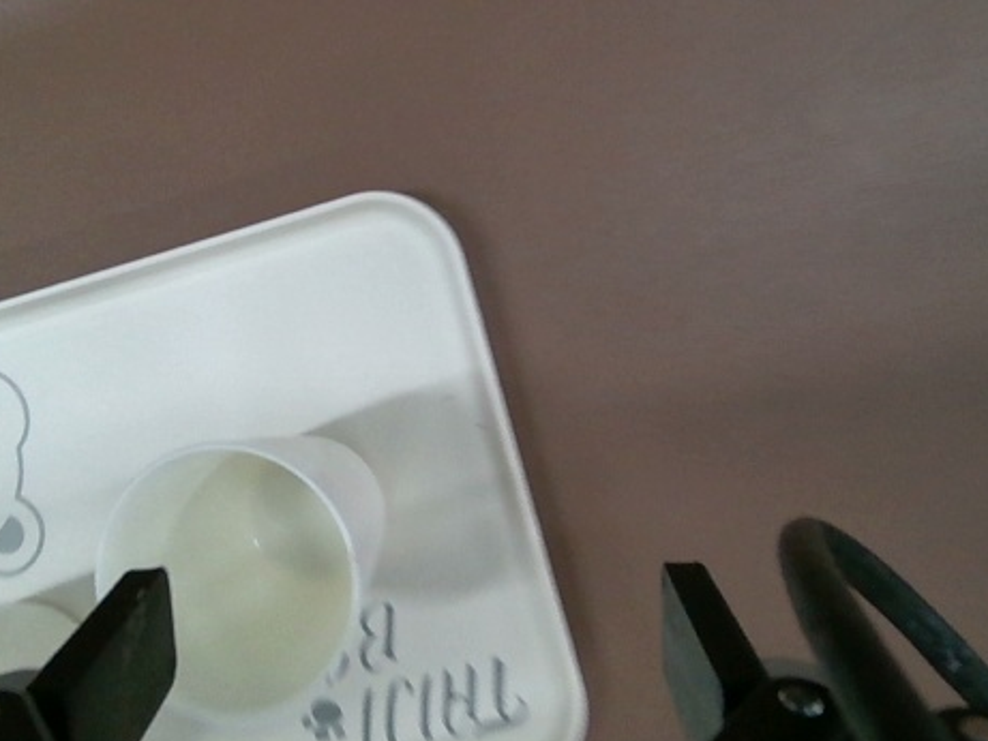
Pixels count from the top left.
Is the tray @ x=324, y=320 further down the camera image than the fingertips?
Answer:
No.
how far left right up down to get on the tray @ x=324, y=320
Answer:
Left by 4.3 cm, up by 2.5 cm.
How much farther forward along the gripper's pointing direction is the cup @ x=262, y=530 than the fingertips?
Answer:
13.4 cm.
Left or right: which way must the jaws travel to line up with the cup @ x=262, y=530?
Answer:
Left.
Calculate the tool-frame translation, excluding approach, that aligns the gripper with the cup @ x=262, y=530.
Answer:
Left by 6.4 cm, down by 4.9 cm.
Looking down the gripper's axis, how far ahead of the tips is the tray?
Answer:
15.5 cm.
